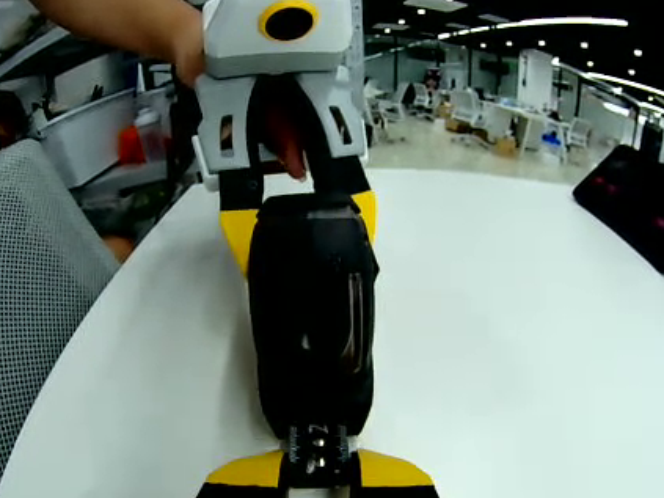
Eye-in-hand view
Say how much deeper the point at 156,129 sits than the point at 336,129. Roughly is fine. 77 centimeters
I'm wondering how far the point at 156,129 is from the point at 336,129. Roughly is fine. 102 centimeters
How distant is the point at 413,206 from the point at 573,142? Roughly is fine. 494 centimeters
